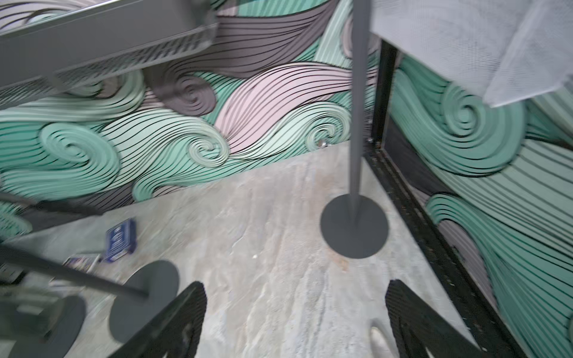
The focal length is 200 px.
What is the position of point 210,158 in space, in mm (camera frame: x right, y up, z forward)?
(-236, 52, 585)

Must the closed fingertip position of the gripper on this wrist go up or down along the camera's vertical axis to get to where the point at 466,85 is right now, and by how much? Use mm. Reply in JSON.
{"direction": "up", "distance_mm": 129}

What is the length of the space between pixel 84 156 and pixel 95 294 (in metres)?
0.323

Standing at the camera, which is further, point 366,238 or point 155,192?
point 155,192

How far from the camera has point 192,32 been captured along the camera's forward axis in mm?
258

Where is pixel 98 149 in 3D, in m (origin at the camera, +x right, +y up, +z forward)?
(-0.501, 0.067, 0.519)

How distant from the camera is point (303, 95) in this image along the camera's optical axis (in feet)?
1.649

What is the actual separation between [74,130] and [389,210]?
0.757m

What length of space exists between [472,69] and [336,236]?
328mm

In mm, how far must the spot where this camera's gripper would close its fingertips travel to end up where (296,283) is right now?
318

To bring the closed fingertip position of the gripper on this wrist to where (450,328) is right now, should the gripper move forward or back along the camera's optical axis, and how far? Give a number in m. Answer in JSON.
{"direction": "back", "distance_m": 0.029}

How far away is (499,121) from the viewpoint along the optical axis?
0.825 feet

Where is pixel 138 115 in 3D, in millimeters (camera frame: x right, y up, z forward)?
(-363, 137, 477)

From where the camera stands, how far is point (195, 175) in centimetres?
61.5

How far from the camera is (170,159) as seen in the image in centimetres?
56.8

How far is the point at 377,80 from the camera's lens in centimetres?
47.8

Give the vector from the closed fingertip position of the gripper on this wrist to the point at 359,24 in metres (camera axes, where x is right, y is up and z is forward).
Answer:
(0.062, 0.182, 0.091)

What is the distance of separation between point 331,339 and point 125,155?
2.071 feet

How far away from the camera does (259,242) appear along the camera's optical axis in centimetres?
44.7

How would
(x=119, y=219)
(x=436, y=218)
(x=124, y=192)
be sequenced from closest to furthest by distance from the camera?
(x=436, y=218), (x=119, y=219), (x=124, y=192)

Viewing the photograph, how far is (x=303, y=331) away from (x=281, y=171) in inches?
13.88

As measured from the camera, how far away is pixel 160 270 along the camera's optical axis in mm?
441

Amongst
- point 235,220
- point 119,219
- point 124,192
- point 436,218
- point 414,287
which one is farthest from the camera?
point 124,192

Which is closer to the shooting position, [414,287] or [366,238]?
[414,287]

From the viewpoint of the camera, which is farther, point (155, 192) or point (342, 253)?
point (155, 192)

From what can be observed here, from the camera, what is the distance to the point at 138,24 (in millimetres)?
243

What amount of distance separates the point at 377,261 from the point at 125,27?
0.504 metres
